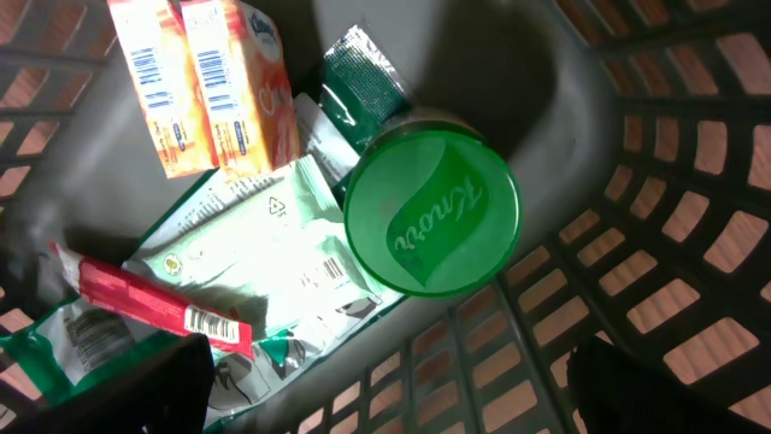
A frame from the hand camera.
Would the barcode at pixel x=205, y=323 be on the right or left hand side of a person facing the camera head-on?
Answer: Right
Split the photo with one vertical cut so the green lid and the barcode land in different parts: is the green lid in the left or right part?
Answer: Right
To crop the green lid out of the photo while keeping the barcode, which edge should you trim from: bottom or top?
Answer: Top
